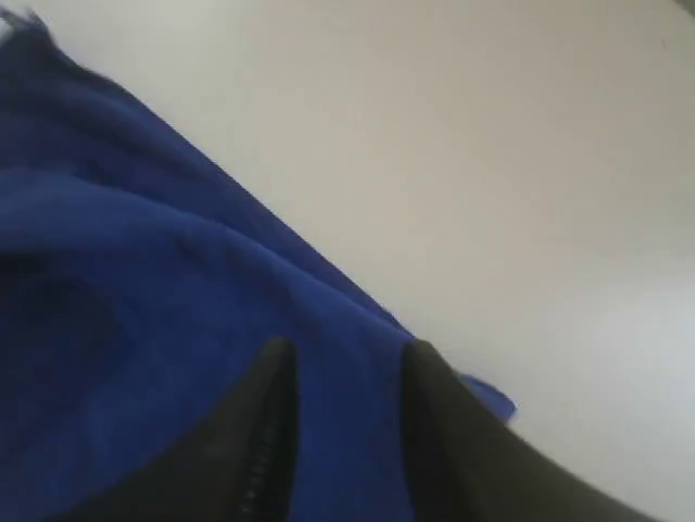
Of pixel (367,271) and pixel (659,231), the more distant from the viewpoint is pixel (659,231).
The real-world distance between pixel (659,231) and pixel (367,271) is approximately 7.3 inches.
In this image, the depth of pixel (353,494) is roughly 9.5 inches.
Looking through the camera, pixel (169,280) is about 9.6 inches away.
